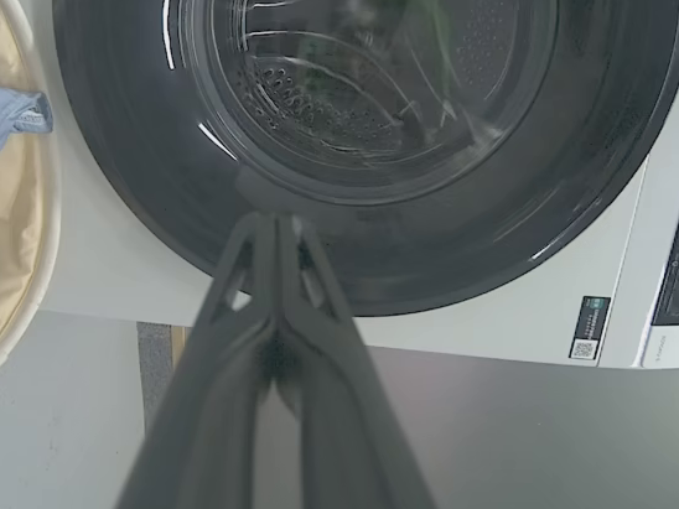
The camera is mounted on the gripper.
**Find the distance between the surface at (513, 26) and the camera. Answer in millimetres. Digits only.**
478

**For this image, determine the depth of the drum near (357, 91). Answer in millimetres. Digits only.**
519

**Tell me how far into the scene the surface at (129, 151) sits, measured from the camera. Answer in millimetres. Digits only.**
485

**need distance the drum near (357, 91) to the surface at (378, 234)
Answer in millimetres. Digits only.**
127

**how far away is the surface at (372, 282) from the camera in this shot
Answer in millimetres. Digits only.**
540

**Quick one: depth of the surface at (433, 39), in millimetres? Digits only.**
494

